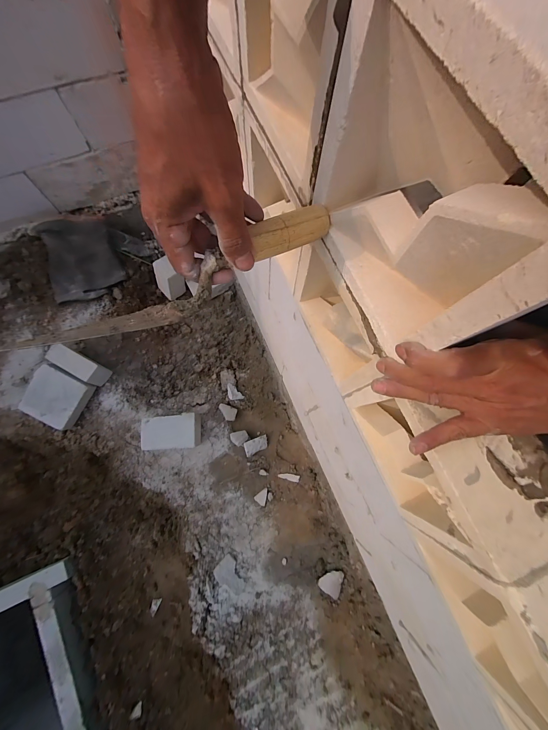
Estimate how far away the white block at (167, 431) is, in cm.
96.7
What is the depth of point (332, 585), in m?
0.887
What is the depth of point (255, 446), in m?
0.997
